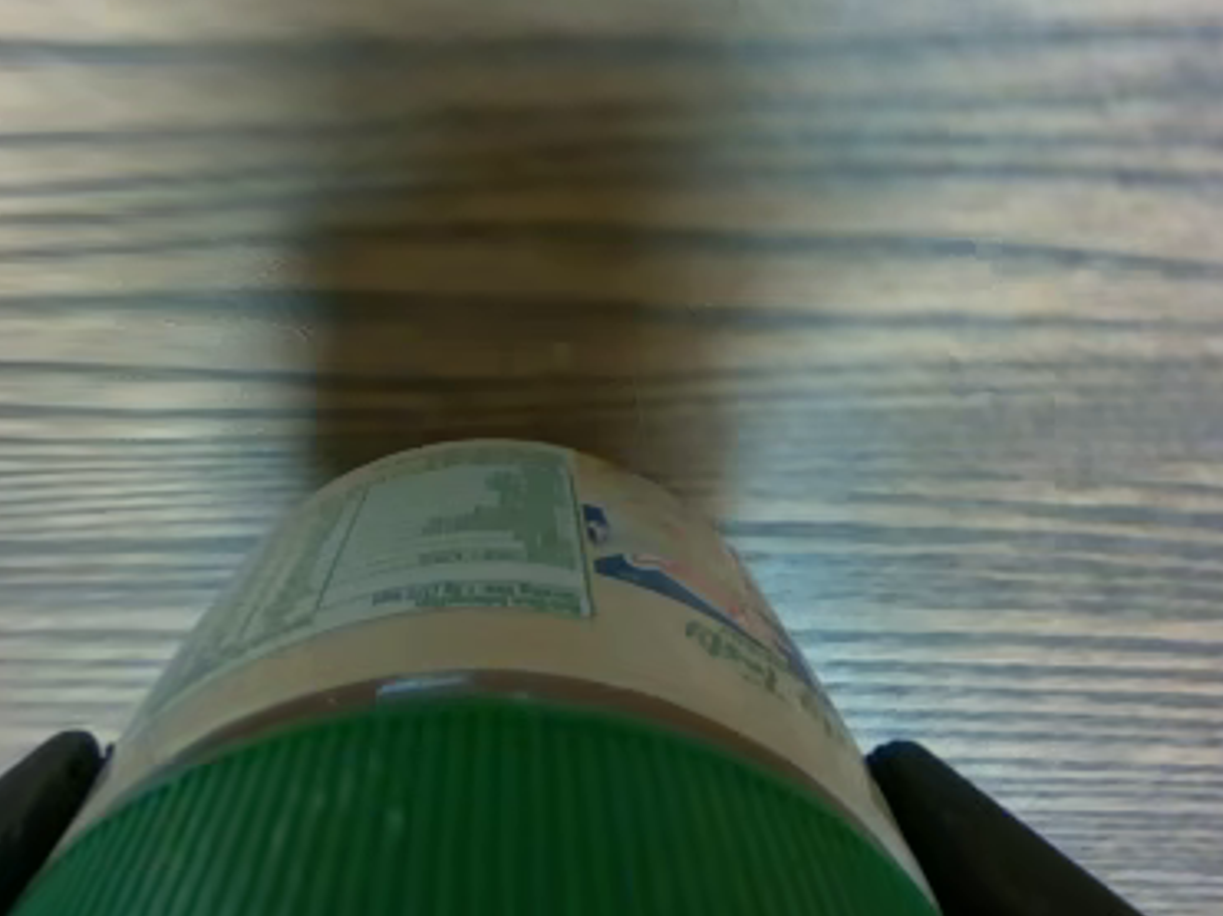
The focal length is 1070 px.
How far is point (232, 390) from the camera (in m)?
0.141
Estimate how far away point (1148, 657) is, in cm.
14.6
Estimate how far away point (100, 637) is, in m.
0.155
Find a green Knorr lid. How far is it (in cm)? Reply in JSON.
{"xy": [443, 848], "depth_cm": 5.8}
